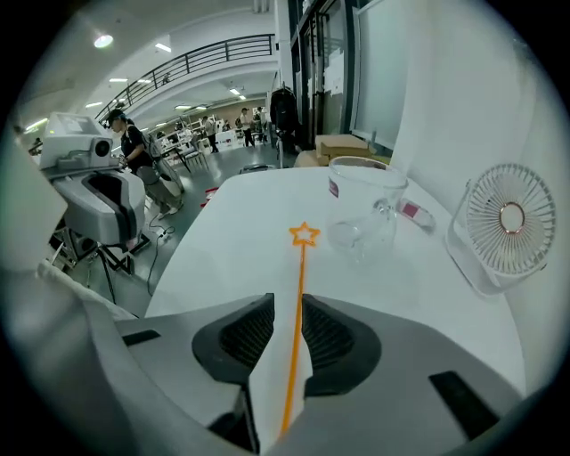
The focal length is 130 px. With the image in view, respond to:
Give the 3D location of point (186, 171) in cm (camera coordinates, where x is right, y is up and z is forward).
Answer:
(-262.1, 152.2, 285.6)

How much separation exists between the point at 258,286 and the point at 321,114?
2.29m

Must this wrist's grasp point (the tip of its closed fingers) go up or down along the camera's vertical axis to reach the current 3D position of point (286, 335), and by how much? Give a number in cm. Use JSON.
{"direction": "down", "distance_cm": 4.4}

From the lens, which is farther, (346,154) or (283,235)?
(346,154)

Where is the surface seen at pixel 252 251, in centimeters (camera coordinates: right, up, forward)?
(-4.7, -2.9, 17.8)

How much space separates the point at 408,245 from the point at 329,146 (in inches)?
16.95

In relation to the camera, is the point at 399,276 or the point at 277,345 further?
the point at 399,276

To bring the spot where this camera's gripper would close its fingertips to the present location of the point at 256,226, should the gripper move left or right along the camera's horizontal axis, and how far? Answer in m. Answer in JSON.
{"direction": "left", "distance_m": 0.042}

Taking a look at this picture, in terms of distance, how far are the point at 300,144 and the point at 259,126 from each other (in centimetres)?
174.5

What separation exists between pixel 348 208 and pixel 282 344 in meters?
0.14

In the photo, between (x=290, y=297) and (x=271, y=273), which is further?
(x=271, y=273)

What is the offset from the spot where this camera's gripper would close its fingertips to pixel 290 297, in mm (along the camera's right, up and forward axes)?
(10, -18, 25)

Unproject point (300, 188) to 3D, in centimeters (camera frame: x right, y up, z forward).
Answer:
(3.0, 9.4, 29.6)

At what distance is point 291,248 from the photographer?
17.9cm

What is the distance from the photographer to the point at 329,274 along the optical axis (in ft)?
0.49

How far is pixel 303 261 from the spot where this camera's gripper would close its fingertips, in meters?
0.06

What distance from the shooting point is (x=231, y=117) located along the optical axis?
131.15 inches

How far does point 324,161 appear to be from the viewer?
0.49 m

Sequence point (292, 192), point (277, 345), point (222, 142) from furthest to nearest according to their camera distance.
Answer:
point (222, 142)
point (292, 192)
point (277, 345)

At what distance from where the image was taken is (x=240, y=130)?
11.710ft

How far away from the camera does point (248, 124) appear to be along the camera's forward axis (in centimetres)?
341.7

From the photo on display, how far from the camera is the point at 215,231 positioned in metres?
0.21

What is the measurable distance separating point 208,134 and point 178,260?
16.650 feet

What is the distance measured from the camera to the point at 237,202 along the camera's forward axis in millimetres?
268

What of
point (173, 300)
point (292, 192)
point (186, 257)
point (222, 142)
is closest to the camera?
point (173, 300)

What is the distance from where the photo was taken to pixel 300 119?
2.28 m

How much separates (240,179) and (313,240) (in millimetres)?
287
